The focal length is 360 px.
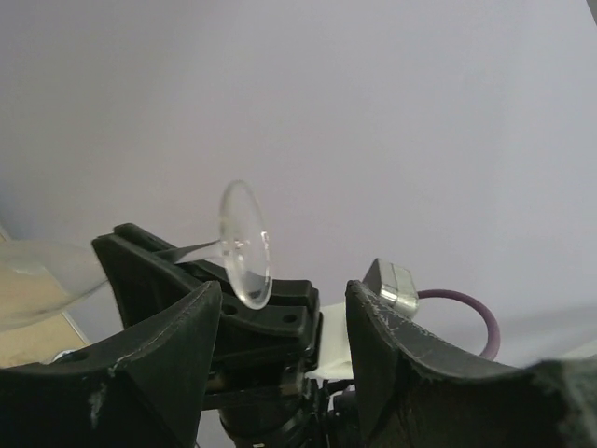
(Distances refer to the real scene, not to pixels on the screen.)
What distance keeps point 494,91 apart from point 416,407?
1.879ft

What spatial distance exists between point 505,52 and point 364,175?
0.26 metres

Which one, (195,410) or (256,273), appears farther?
(256,273)

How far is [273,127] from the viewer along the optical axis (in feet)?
1.83

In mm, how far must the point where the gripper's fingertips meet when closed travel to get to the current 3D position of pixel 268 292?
58

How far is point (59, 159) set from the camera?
1.989 feet

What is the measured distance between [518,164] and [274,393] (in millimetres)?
529

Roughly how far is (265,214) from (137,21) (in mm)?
349

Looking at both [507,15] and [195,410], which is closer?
[195,410]

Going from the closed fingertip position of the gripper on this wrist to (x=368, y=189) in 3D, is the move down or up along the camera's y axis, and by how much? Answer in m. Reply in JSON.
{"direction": "up", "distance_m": 0.085}

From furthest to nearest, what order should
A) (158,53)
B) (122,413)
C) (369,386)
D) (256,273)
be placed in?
(158,53) → (256,273) → (369,386) → (122,413)

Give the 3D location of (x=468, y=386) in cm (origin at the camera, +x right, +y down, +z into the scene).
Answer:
(2.0, 1.9, 4.3)

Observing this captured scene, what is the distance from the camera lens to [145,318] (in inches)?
8.07

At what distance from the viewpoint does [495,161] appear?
547 millimetres

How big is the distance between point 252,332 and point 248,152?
0.42m

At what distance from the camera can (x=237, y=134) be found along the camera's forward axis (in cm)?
56.6

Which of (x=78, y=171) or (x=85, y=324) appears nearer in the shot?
(x=78, y=171)

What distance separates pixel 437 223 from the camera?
0.58 metres

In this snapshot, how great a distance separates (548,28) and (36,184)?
82.9 cm

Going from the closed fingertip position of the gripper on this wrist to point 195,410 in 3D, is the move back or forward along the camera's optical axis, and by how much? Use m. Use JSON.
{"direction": "back", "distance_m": 0.039}

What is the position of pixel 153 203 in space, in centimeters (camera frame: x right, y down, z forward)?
(-25.1, -3.9, 60.7)

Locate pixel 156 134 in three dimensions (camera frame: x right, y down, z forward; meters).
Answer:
(-0.235, -0.148, 0.578)

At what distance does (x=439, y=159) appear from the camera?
1.816 ft

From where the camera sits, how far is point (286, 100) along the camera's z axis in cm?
54.6

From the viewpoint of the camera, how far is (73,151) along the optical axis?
23.63 inches

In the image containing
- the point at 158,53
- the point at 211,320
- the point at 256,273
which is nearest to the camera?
the point at 211,320

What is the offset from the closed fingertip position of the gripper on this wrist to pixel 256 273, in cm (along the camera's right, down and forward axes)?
(-1.8, 0.2, 5.8)
